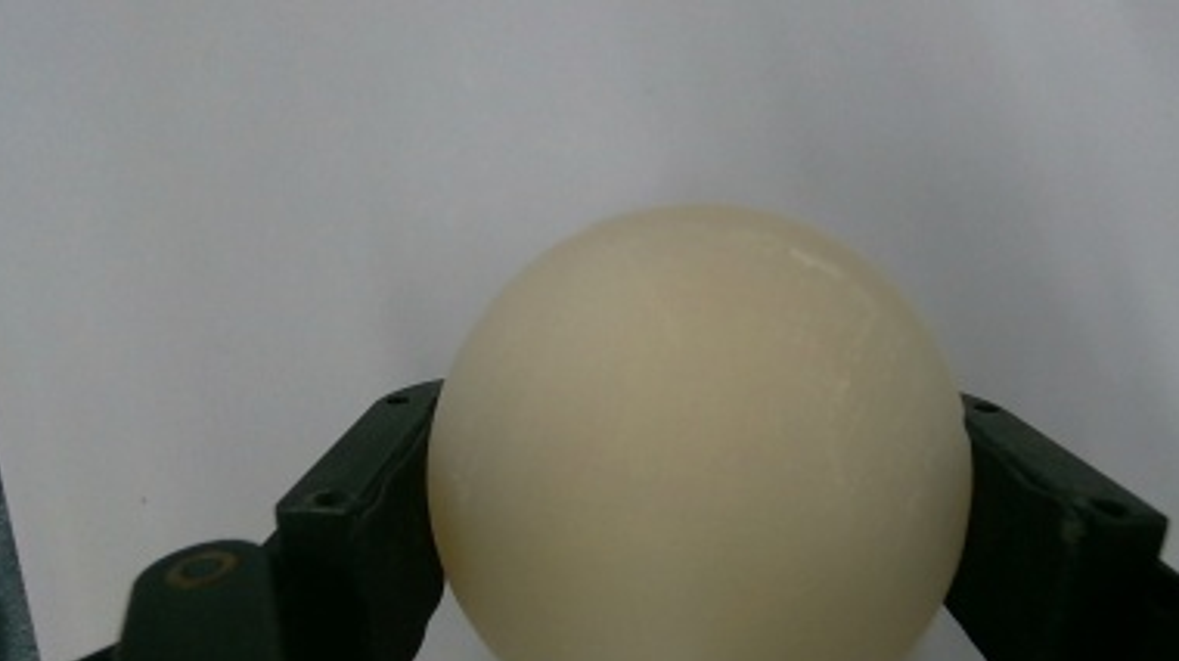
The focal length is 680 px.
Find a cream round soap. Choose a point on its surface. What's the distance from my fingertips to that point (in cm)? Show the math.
Where the fingertips would meet: pixel (666, 424), depth ≈ 11.2 cm
Cream round soap: pixel (699, 460), depth ≈ 7.0 cm
Ahead = object depth − fingertip depth = 7.0 − 11.2 = -4.2 cm
Right of the fingertips ≈ 0.0 cm
Down from the fingertips ≈ 0.1 cm
Straight-line distance = √(ahead² + right² + down²) = √((-4.2)² + 0.0² + 0.1²) = 4.2 cm
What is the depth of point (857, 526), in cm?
7.1
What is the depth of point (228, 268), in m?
0.113
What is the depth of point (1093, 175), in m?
0.113
